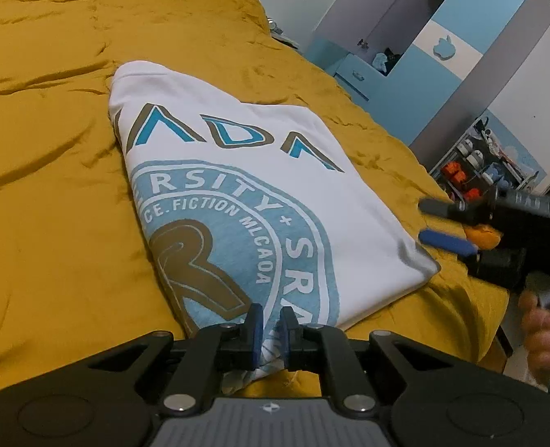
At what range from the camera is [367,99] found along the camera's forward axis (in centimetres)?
180.7

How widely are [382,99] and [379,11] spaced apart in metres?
0.691

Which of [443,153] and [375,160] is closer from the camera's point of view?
[375,160]

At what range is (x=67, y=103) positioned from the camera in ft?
0.813

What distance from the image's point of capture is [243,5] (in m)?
1.275

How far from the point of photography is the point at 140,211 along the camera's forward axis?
193 millimetres

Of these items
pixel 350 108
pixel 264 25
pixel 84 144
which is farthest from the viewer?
pixel 264 25

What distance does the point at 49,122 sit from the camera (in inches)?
8.49

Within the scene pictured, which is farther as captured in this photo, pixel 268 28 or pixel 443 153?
pixel 443 153

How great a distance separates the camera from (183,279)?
0.161m

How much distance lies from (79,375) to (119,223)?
0.476 feet

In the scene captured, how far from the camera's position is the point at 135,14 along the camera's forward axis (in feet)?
2.081

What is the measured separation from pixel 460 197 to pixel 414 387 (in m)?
2.008

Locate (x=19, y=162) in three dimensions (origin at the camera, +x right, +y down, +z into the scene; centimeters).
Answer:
(-19.0, -5.0, 16.6)

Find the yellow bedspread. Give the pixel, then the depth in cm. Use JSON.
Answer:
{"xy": [23, 171], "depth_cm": 16.7}

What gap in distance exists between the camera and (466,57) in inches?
50.86

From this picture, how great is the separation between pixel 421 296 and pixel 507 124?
84.18 inches

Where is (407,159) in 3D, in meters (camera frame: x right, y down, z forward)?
(0.317, -0.157, 0.675)
